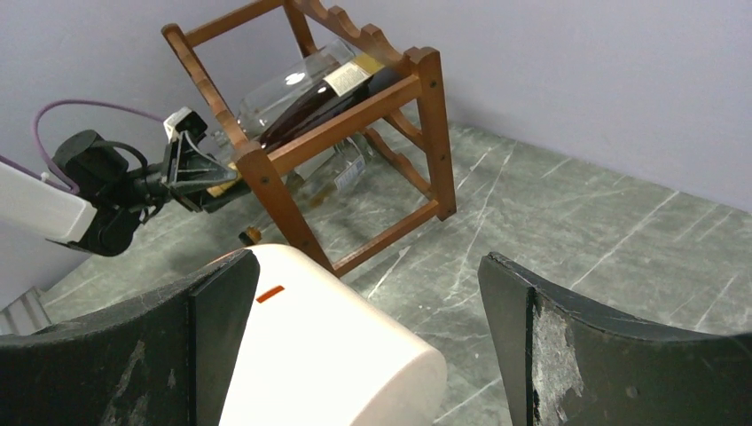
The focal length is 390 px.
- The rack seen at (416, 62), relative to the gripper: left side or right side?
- right
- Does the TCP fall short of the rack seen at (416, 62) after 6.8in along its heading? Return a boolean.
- true
